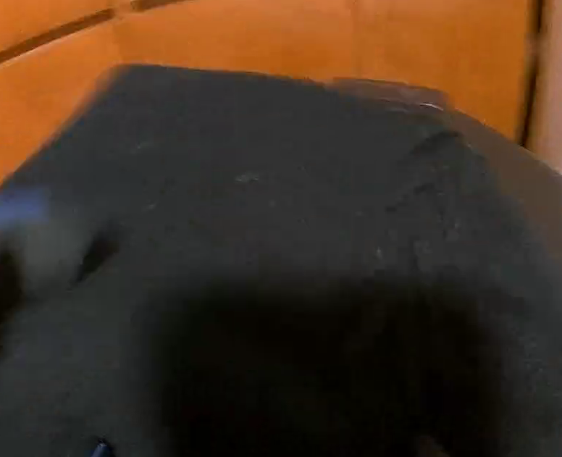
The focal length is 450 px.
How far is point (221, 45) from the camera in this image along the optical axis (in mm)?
616

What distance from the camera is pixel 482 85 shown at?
0.75m

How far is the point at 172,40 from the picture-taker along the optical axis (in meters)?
0.59

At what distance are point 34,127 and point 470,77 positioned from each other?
0.73 m

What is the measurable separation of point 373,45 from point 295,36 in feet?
0.42

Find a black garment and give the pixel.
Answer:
[295,248]

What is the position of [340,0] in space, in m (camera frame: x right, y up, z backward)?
(0.094, 0.356, -0.622)

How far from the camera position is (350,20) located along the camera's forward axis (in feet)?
2.11

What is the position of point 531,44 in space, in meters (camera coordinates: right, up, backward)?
(0.478, 0.379, -0.716)

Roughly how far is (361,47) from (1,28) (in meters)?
0.54

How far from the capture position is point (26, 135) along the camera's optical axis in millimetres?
588

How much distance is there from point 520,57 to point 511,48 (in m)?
0.03

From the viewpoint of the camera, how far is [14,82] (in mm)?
542

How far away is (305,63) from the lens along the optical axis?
26.13 inches

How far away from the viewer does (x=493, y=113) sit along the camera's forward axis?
787mm
